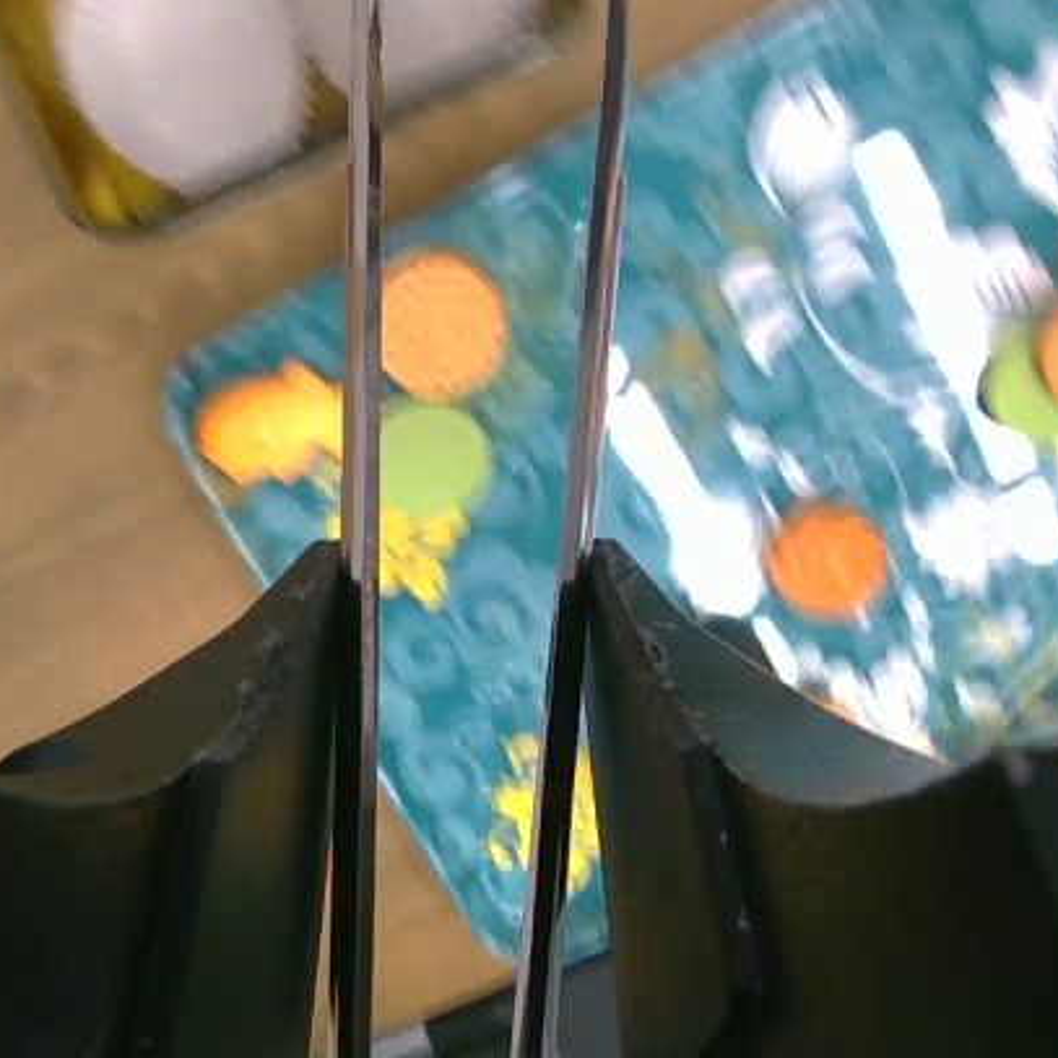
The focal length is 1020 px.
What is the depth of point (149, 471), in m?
0.378
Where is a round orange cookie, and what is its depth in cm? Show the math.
Location: (445, 305)
Endpoints: (445, 250), (445, 399)
Span in pixels = 399 - 250 = 149 px
Physical span ≈ 5.0 cm
Depth = focal length · physical span / span in pixels = 1020 · 5.0 / 149 = 34.2 cm
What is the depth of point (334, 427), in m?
0.353
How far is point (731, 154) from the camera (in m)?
0.338
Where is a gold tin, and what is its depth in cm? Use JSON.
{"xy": [102, 193], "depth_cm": 31.3}
